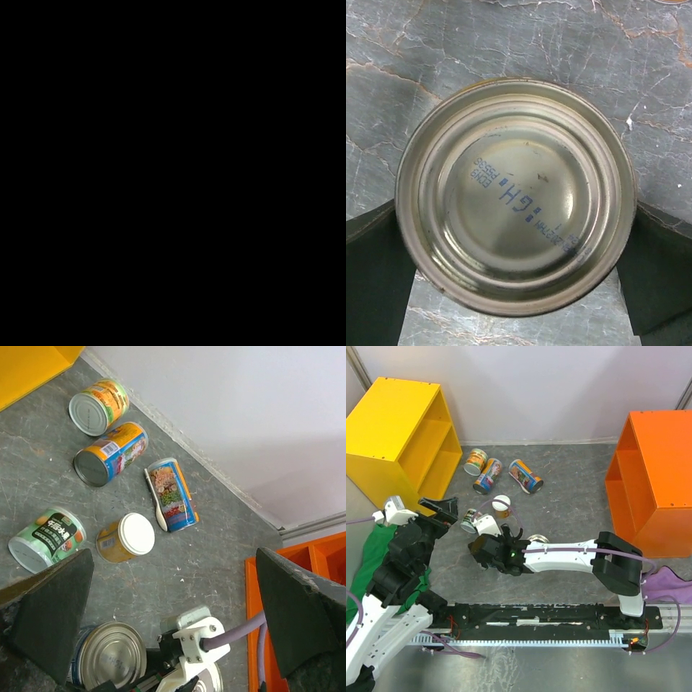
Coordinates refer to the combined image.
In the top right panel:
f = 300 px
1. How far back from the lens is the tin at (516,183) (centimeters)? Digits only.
10.4
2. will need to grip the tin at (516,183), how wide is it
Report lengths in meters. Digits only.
0.081
